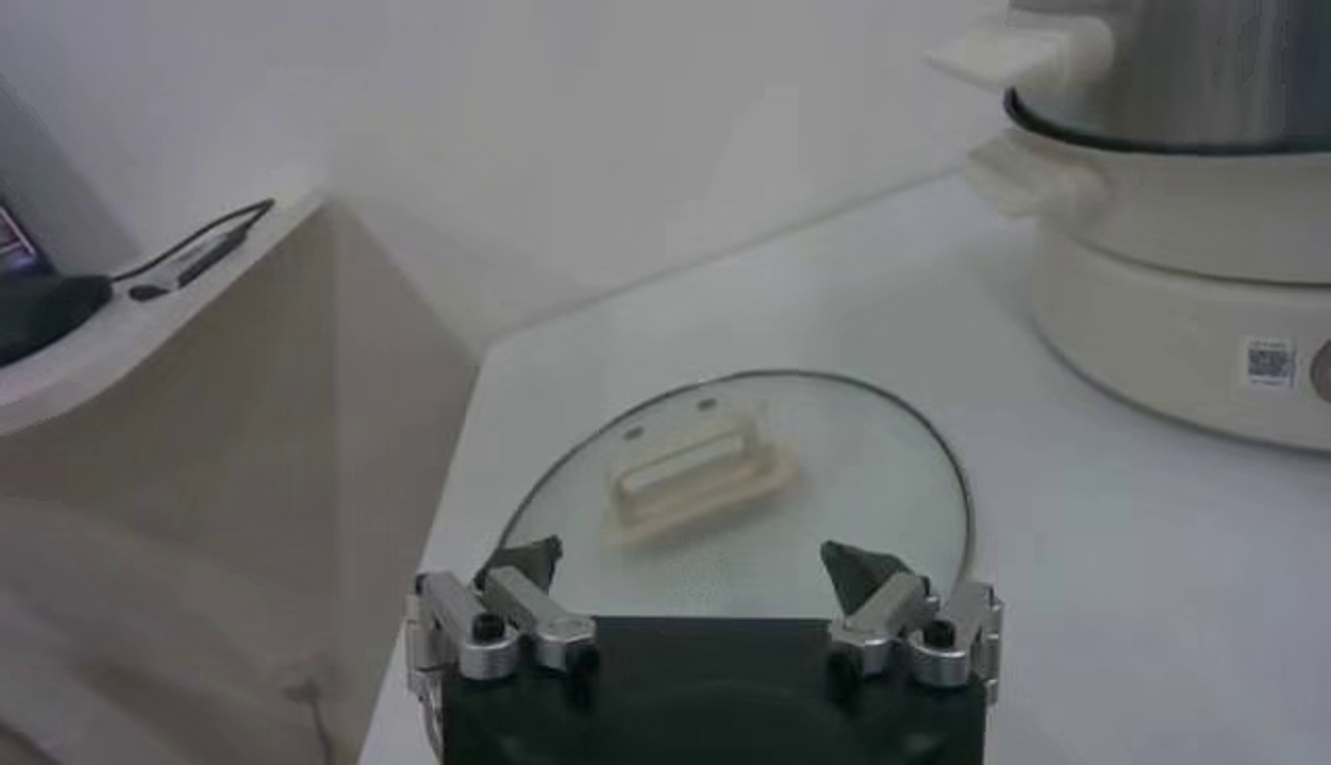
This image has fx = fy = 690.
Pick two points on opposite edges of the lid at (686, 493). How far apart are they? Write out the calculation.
Real size ≈ 27.7 cm
Endpoints: (531, 493), (968, 493)
Size in the image = 968 - 531 = 437 px
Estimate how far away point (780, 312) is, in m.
0.563
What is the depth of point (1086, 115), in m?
0.289
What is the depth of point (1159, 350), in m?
0.320
